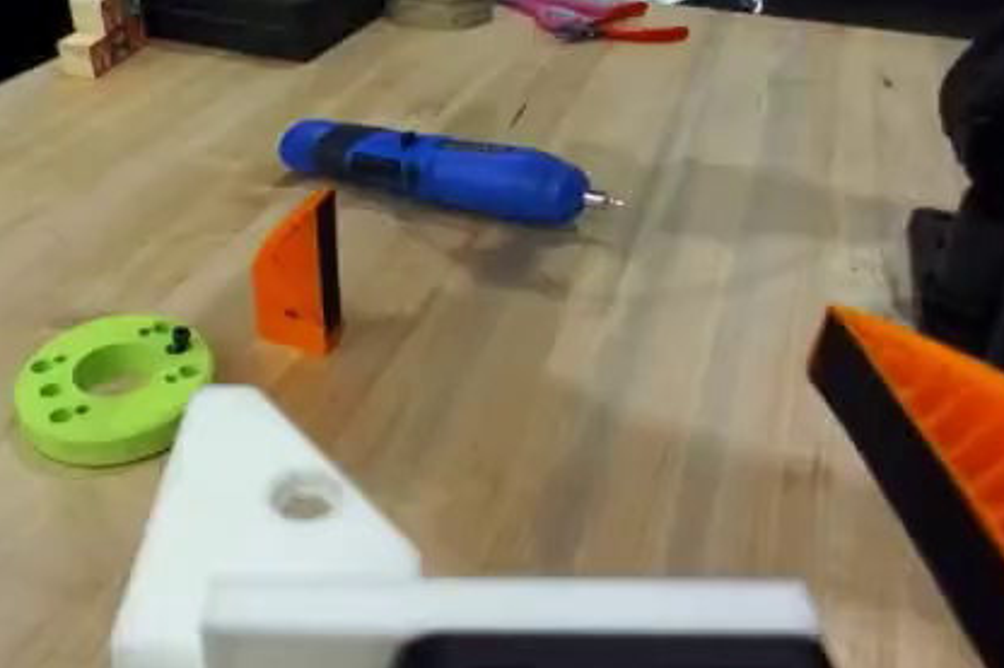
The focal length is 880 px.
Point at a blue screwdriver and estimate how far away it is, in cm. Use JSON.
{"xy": [512, 184], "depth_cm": 52.3}
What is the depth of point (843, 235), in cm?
54.5
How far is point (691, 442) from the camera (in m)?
0.395
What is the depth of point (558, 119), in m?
0.687
